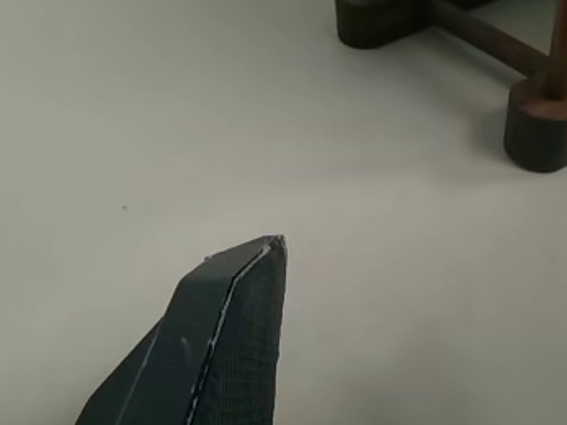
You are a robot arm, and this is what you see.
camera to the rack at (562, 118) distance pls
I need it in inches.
6.8 in
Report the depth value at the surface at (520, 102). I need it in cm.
18.1 cm
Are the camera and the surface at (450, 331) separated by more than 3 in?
Yes
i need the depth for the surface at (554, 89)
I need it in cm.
17.6 cm
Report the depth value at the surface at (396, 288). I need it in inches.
6.2 in
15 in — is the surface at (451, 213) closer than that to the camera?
Yes
